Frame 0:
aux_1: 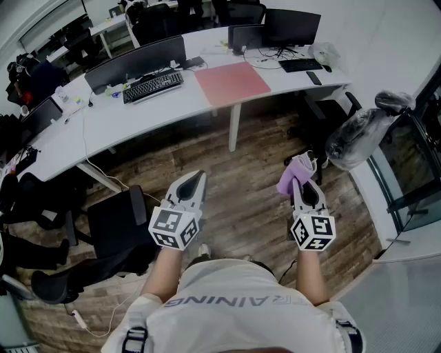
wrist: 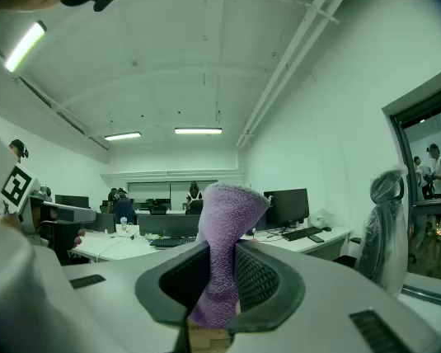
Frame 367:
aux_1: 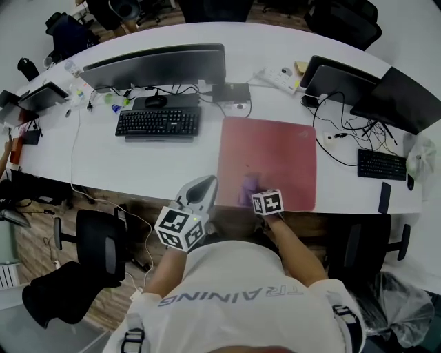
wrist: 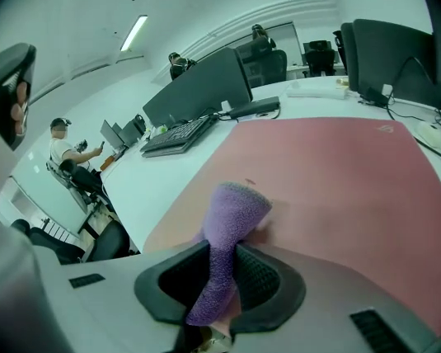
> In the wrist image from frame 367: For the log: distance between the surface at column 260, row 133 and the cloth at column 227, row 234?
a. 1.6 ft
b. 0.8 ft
b
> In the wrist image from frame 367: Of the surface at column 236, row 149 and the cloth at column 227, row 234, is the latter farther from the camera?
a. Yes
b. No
b
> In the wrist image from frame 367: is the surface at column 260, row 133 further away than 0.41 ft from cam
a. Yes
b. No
a
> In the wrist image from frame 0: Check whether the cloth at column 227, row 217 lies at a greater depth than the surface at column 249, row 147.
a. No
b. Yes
a
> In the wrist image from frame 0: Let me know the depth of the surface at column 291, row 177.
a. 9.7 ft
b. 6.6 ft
b
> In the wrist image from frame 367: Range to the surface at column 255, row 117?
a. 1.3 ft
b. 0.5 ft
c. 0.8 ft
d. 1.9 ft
a
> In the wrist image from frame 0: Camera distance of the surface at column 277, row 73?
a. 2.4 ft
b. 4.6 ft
b
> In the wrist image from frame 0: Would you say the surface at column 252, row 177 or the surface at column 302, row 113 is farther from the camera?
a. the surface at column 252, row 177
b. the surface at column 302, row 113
a
